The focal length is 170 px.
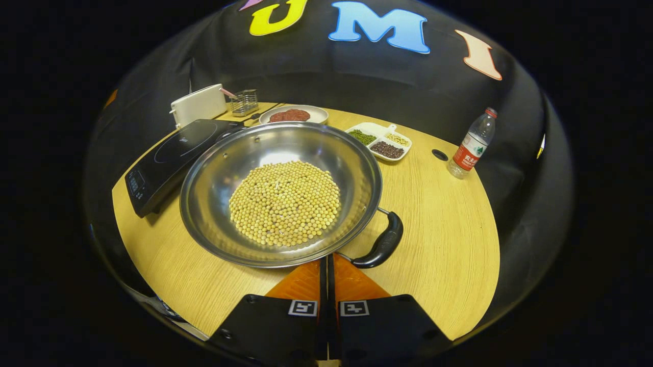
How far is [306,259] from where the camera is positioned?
0.121m

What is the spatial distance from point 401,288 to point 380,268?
0.047m

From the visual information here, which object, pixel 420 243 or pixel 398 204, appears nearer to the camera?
pixel 420 243

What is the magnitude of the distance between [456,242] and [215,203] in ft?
1.319

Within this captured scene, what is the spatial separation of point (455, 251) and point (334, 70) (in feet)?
2.310

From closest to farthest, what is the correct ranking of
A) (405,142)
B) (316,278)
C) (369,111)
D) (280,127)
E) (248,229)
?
(316,278), (248,229), (280,127), (405,142), (369,111)

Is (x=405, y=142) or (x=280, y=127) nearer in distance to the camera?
(x=280, y=127)

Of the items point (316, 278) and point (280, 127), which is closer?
point (316, 278)

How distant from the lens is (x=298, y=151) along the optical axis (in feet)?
0.937

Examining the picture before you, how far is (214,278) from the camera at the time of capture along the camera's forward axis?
147 mm

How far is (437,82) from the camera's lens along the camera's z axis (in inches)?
13.97

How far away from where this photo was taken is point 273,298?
0.066 meters

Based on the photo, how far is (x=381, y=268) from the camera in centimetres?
18.6

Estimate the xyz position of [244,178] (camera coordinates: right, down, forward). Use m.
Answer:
(-0.143, -0.017, 0.254)

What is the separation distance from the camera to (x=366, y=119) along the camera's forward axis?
543 mm

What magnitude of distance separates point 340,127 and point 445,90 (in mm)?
427

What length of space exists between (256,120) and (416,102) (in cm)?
56.8

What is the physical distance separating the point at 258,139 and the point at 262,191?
0.110 metres

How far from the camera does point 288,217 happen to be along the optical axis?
0.707 feet

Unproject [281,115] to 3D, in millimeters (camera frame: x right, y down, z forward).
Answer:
(-145, -256, 456)

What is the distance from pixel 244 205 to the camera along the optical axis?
0.722 feet

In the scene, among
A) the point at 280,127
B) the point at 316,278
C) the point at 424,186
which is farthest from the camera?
the point at 424,186

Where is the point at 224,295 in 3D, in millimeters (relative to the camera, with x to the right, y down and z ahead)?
(-134, 158, 133)
